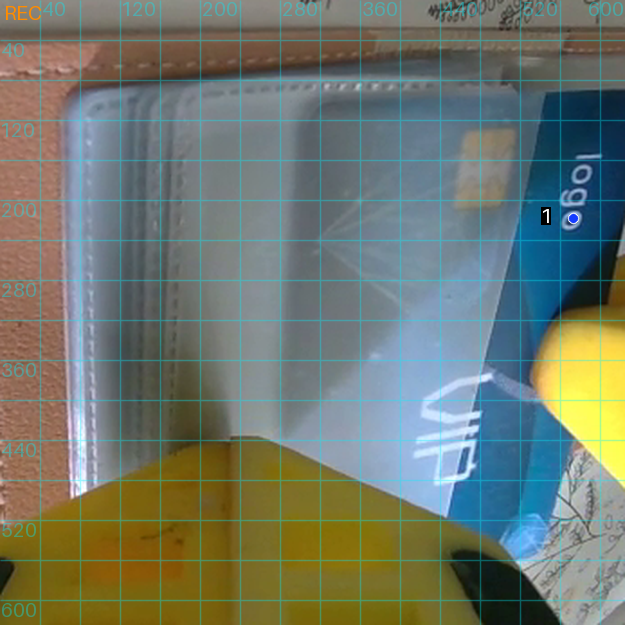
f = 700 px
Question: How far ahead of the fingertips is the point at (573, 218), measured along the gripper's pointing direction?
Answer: 2.5 cm

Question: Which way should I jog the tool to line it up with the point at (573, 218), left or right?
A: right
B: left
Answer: A: right

